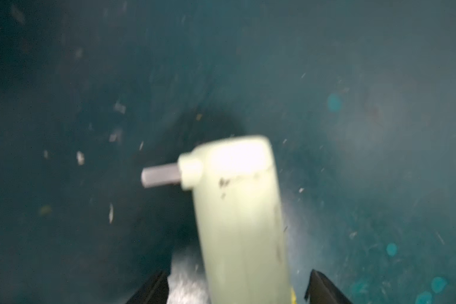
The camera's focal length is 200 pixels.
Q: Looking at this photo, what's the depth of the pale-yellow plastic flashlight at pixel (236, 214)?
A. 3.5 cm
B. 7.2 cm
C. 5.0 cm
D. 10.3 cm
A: B. 7.2 cm
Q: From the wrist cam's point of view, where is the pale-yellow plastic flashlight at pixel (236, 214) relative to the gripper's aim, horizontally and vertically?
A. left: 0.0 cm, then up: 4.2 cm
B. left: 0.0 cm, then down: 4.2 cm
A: A. left: 0.0 cm, then up: 4.2 cm
